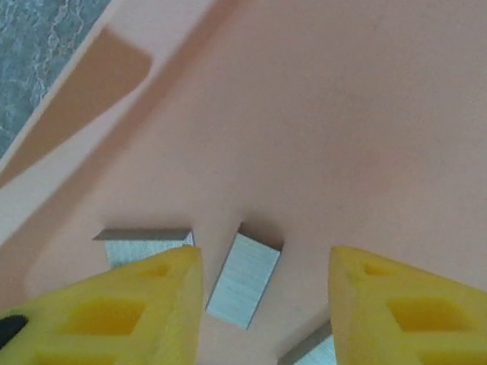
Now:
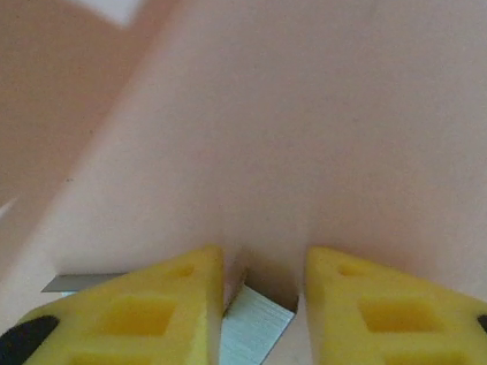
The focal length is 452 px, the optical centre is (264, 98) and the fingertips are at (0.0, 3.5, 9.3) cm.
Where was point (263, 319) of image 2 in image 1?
[260, 260]
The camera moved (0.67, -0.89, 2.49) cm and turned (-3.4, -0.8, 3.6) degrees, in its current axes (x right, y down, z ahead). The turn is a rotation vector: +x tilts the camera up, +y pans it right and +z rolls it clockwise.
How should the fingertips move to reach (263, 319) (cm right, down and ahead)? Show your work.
In image 1: (260, 260)
Lens distortion: small
Corrected for the turn = (260, 260) rotated by (3.4, 0.8, -3.6) degrees = (275, 230)
Parallax in y = 230 - 319 = -89 px
Pixels from centre = 230 - 98 = 132 px
Depth = (focal length · move down - pixels from centre · move ahead) / parallax = (452 · (-0.89) - 132 · 2.49) / (-89) = (-402.28 - 328.68) / (-89) = -730.96 / (-89) = 8.2 cm
Right of the camera = (x - centre x) · depth / focal length = (263 - 264) · 8.2 / 452 = 0.0 cm
Down from the camera = (y - centre y) · depth / focal length = (319 - 98) · 8.2 / 452 = 4.0 cm
From the fingertips = (right, down, depth) - fingertips = (0.0, 4.0, 8.2) - (0.0, 3.5, 9.3) = (0.0, 0.5, -1.1) cm
Would the fingertips close on that exact spot? yes
